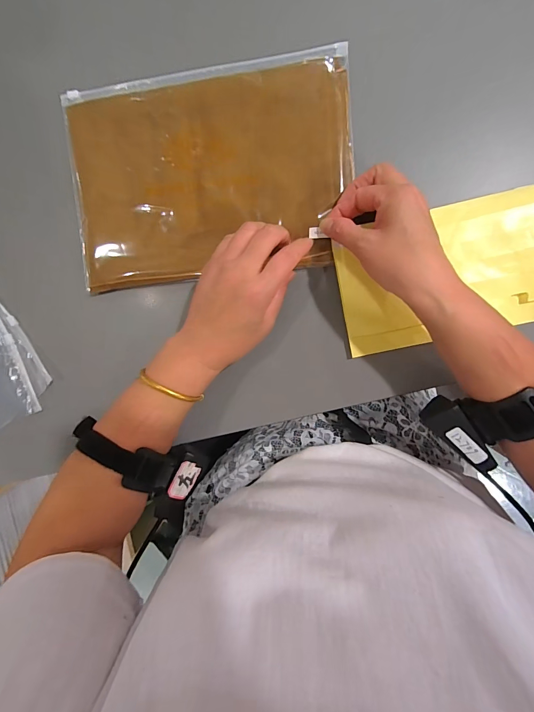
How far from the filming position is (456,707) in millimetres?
138

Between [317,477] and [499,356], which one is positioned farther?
[317,477]

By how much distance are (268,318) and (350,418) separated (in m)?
0.17

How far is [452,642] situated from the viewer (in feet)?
0.51

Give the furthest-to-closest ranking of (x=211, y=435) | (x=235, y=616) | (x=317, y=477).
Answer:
(x=211, y=435)
(x=317, y=477)
(x=235, y=616)

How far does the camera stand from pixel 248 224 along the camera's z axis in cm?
29.9

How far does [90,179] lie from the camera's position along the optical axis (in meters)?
0.36

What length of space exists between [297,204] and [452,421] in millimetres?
249

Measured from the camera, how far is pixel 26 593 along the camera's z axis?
229 millimetres

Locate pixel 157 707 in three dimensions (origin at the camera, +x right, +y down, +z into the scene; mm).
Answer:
(-53, 170, 162)

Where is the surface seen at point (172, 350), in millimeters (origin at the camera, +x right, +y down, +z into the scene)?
(-87, -5, 311)

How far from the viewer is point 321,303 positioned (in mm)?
355

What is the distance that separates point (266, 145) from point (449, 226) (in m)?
0.20

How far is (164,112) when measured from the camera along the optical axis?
1.111 feet

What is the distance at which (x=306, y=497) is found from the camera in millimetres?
285

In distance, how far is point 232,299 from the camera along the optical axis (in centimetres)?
29.6

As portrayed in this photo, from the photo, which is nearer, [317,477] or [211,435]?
[317,477]

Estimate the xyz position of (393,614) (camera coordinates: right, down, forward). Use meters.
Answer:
(0.067, 0.137, 0.178)

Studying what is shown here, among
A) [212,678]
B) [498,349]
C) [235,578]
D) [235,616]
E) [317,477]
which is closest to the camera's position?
[212,678]

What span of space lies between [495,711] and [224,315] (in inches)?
10.79

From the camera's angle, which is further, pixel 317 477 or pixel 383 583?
pixel 317 477

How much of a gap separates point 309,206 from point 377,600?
0.32 m

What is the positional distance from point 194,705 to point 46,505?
0.20 metres
